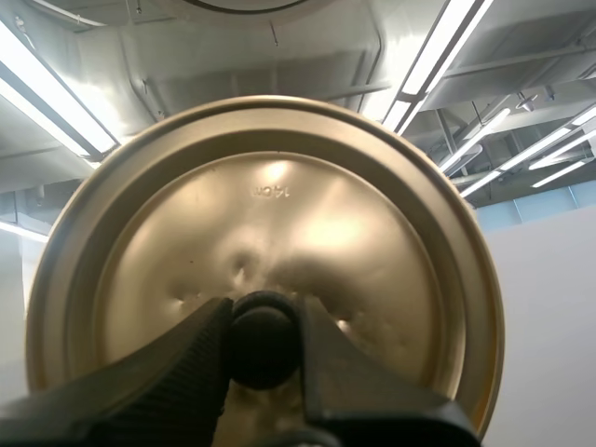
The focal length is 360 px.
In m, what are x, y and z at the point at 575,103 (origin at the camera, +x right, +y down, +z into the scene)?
(2.432, -1.066, 3.215)

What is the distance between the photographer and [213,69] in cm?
184.4

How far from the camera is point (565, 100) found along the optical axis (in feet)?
10.270

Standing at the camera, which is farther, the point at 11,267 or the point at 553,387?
the point at 11,267

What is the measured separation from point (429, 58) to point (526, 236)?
159.8cm

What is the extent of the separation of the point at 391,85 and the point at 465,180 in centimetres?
266.4

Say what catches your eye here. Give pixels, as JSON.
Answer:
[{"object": "lid", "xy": [280, 214]}]

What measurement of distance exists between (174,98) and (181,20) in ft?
1.650

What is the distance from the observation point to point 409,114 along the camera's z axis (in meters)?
2.379

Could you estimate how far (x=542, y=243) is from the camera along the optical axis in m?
0.602

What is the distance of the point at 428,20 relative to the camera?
192.2 cm

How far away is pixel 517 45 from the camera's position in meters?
2.178

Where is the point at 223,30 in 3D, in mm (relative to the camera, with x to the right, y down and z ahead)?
(-378, -890, 1663)

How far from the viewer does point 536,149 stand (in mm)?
3872

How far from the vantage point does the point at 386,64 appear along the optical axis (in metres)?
2.068

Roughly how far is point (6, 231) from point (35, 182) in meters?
1.218

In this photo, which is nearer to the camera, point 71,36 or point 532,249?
point 532,249

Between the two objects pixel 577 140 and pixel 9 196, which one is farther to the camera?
pixel 577 140
